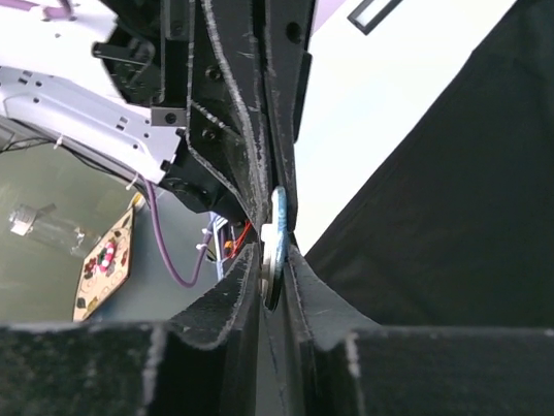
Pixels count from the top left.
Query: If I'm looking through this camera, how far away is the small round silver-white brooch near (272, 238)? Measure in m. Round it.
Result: Around 0.13 m
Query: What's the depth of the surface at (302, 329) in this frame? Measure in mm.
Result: Around 71 mm
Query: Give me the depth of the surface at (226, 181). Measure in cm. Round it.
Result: Around 18 cm
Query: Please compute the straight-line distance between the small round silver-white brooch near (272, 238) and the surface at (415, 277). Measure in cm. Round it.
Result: Around 26 cm
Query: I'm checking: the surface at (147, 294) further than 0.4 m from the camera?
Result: Yes
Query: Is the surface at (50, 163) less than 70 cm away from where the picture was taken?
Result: No
